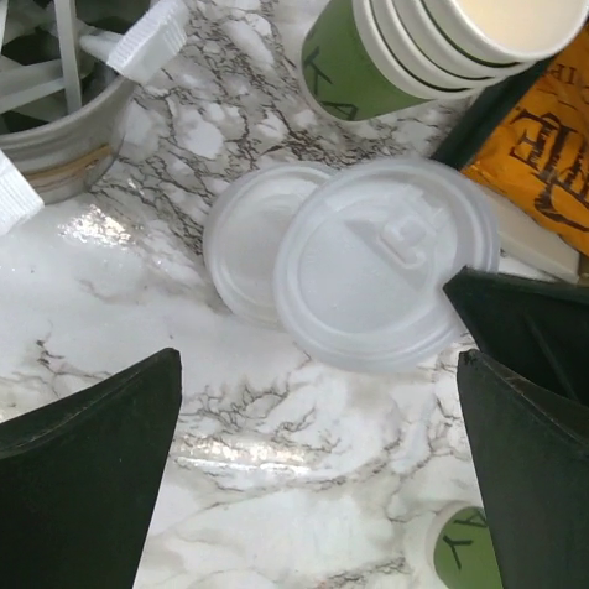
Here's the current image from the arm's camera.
With pixel rows counted downward from the top edge, which has the smaller row number, the white lid near (370, 250) or the paper cup near (500, 32)?
The paper cup
If you crop this photo a little at a time from the bottom edge, which of the white lid near (370, 250) or the paper cup near (500, 32) gets cut off first?
The white lid
Rotate the picture 270 degrees clockwise. Does the white lid near (370, 250) end up above or below the paper cup near (500, 32)?
Below
If the robot turns its camera a little to the left, does the paper cup near (500, 32) move toward the middle of the view?
No
